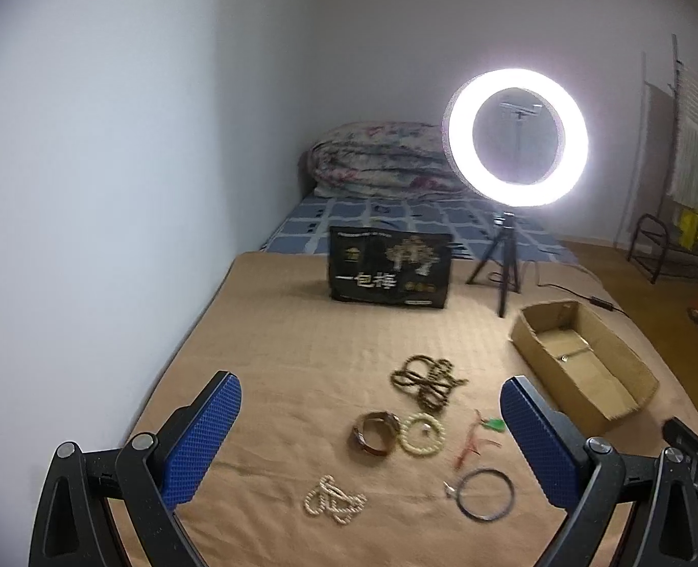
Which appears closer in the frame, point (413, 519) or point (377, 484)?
point (413, 519)

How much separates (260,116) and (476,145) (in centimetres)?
62.4

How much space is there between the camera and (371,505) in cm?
28.6

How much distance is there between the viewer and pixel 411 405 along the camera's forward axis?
0.408 meters

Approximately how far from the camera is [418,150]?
1194 millimetres

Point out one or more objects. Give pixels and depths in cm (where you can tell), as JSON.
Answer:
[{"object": "pearl string", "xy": [334, 498]}, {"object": "black printed bag", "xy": [390, 271], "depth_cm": 59.9}, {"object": "open cardboard box", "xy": [581, 365], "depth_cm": 42.8}, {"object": "cream bead bracelet", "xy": [421, 434]}, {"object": "tripod", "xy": [508, 252], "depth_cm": 56.9}, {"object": "dark bangle", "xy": [485, 494]}]

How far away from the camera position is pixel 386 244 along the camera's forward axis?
58.3 centimetres

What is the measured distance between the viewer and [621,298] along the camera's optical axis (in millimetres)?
1190

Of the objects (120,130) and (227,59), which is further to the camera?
(227,59)

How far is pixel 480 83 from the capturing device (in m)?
0.414

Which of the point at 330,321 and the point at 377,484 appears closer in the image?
the point at 377,484

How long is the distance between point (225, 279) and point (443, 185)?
3.306ft

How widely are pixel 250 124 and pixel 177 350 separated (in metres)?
0.604

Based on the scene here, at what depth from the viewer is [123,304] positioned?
1.221ft

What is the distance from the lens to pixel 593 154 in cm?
148.1

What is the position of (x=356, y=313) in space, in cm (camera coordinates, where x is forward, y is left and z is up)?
(59.6, -1.4, -5.7)

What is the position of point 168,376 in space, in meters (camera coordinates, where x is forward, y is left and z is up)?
(0.439, 0.298, -0.150)

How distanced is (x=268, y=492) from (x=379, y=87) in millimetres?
1753
